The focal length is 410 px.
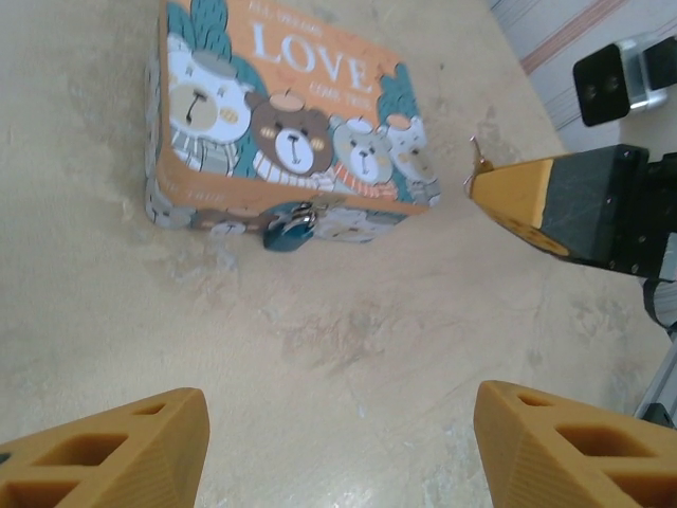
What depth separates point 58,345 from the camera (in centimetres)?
19.5

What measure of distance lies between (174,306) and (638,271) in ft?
0.801

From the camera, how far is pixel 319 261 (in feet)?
0.968

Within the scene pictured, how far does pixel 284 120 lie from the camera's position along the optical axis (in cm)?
22.4

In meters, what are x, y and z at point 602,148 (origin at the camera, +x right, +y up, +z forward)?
(0.137, 0.052, 0.208)

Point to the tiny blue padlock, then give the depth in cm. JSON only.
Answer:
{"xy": [286, 229], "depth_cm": 25.5}

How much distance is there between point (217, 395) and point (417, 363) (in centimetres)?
15.3

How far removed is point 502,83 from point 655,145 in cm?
39.1

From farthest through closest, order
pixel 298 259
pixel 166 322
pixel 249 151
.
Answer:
pixel 298 259 → pixel 166 322 → pixel 249 151

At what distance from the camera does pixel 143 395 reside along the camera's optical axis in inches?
8.15

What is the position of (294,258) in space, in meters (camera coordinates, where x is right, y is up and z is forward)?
(-0.027, -0.005, 0.284)

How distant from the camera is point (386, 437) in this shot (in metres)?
0.275

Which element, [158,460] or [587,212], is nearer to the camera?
[158,460]

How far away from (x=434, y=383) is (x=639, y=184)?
7.41 inches

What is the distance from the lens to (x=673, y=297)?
0.257 metres

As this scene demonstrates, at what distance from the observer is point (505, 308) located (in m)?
0.394

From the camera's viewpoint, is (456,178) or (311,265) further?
(456,178)

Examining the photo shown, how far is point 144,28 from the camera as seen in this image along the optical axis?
282 mm
